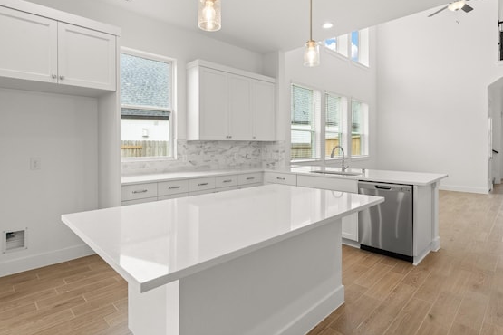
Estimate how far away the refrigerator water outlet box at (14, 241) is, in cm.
291.4
